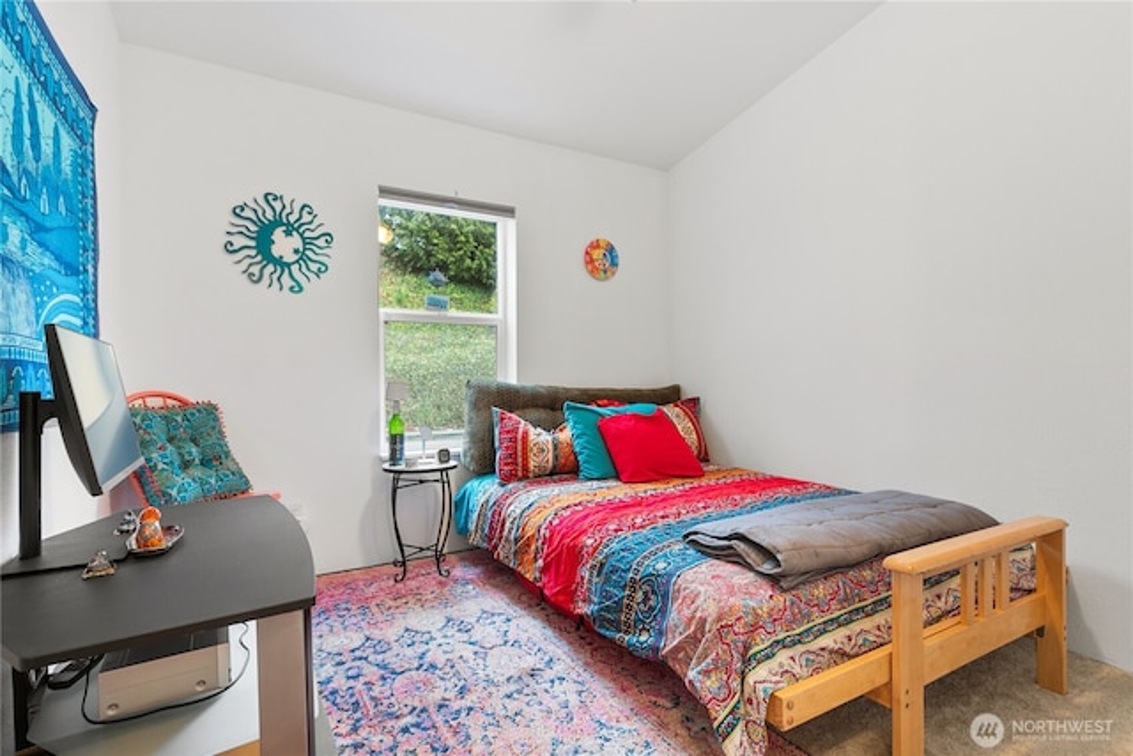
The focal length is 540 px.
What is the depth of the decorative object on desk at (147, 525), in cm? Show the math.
Opposite edges: (149, 506), (149, 549)
Actual size ~ 8.7 cm
Size in pixels = 549 - 506 = 43 px
Distance = focal length * actual size / size in pixels = 540 * 8.7 / 43 = 109.3 cm
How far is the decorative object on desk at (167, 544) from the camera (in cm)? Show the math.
Opposite edges: (125, 546), (184, 536)
Actual size ~ 11.8 cm
Size in pixels = sqrt((184 - 125)**2 + (546 - 536)**2) = 60 px
Distance = focal length * actual size / size in pixels = 540 * 11.8 / 60 = 106.2 cm
